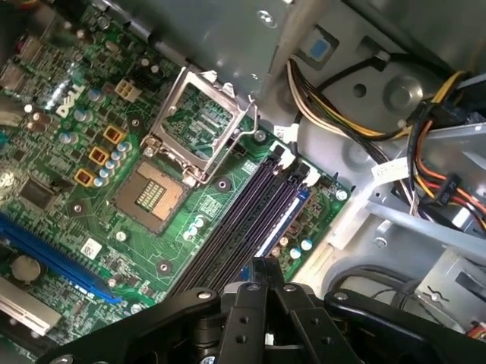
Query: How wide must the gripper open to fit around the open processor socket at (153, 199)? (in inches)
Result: Looks like 1.6 inches.
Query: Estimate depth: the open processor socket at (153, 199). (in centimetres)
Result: It's 21.4 centimetres away.
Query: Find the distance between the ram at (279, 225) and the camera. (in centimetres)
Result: The ram at (279, 225) sits about 19.0 centimetres away.
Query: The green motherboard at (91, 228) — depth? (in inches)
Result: It's 8.5 inches away.
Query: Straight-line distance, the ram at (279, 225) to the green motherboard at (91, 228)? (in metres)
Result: Looks like 0.136 metres.
